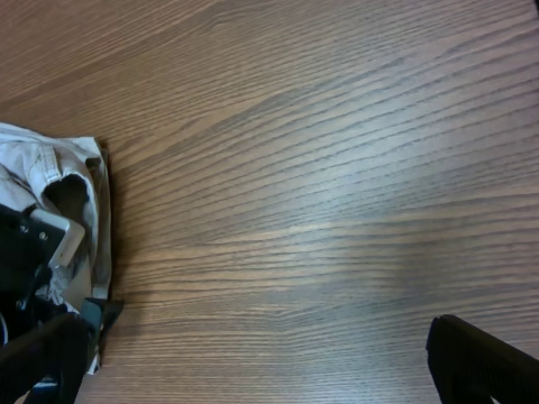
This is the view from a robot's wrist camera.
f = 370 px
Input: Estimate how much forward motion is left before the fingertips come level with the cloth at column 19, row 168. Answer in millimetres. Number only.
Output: 240
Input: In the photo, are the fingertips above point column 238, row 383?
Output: yes
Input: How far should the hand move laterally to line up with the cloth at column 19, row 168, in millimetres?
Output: 219 to the left
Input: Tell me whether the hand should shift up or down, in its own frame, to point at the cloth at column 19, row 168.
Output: down
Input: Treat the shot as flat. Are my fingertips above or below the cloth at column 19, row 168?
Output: below
